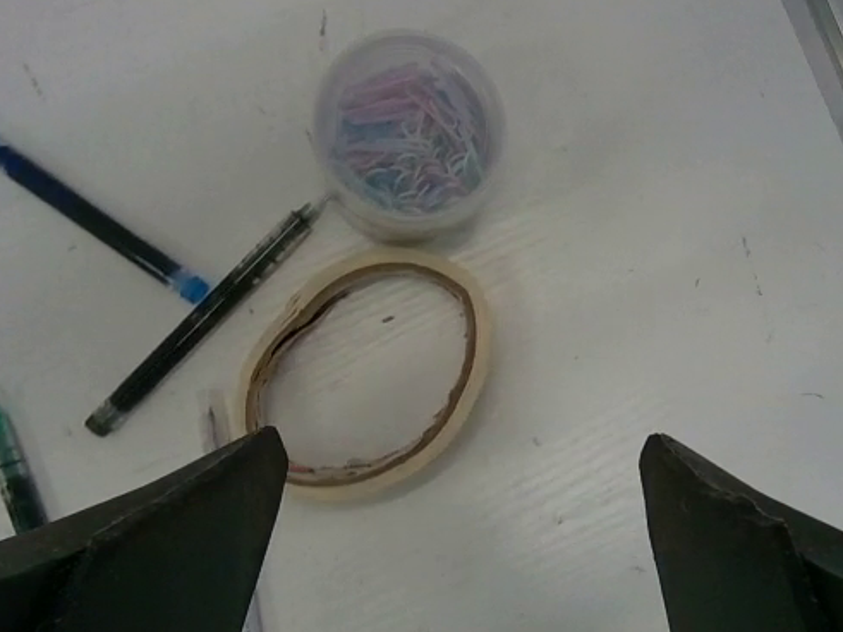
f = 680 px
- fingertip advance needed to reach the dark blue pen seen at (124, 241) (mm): 108
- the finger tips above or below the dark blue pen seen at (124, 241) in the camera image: below
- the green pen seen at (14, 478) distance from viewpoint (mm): 247
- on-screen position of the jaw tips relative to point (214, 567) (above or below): above
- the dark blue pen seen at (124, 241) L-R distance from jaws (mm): left 127
